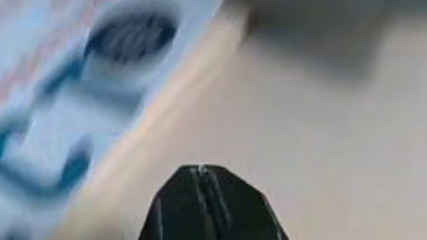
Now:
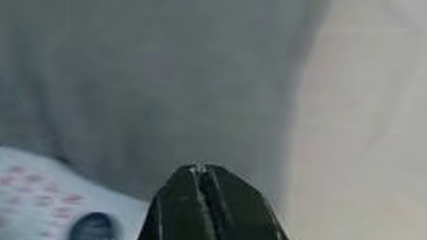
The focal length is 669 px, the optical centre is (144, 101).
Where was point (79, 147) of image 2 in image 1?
out of view
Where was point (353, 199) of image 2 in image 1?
out of view
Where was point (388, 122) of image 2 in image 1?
out of view
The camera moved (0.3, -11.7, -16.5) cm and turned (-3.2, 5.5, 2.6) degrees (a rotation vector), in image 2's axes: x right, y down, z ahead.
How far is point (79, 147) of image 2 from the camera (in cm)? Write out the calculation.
Match in image 1: out of view, so can't triangulate
Depth ≈ 39.3 cm
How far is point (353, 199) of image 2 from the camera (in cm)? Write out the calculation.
Match in image 1: out of view, so can't triangulate
Depth ≈ 40.9 cm
